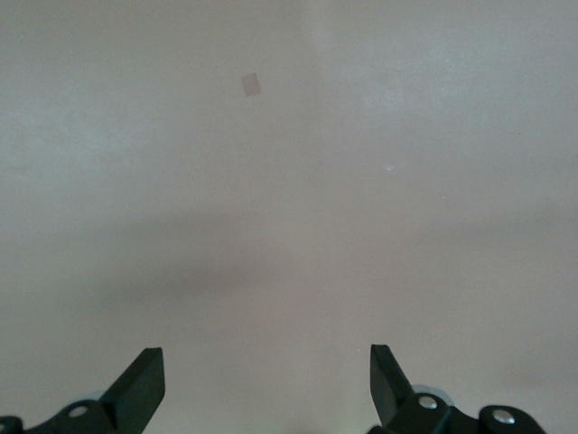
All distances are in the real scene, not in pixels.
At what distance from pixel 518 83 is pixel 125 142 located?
606 mm

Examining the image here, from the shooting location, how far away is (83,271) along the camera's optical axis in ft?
1.933

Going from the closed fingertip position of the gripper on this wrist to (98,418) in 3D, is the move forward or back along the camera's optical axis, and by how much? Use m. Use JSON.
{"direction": "back", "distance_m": 0.063}

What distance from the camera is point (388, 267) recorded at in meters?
0.582

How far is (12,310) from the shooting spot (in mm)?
605

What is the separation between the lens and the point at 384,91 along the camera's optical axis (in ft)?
1.715

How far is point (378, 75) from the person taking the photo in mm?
518

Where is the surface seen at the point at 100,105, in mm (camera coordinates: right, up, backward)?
(-292, 177, -531)

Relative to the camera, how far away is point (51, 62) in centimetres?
51.8

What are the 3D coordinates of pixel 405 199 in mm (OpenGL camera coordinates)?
(181, 34, -557)

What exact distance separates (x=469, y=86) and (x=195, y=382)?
2.203 feet

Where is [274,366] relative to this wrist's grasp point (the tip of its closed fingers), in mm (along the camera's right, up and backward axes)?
(-21, -198, -460)

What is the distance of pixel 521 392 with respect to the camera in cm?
63.2

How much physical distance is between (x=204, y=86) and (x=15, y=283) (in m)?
0.466

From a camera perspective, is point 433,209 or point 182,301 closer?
point 433,209

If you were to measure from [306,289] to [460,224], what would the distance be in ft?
0.895

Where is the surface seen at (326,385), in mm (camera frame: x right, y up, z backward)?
(63, -298, -632)

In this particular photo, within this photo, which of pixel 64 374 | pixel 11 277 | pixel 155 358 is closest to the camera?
pixel 155 358

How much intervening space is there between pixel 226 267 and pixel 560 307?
22.64 inches

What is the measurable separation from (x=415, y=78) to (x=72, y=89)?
0.517 m

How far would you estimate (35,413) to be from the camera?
649 millimetres

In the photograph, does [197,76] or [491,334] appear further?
[491,334]

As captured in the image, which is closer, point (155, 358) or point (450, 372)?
point (155, 358)

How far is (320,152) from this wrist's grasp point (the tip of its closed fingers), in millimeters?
418

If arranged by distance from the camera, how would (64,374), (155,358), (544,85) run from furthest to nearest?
1. (64,374)
2. (544,85)
3. (155,358)

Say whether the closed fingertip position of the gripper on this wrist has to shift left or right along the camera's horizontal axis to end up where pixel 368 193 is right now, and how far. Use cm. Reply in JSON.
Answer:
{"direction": "right", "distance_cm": 13.1}

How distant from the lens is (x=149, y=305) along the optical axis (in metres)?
0.601
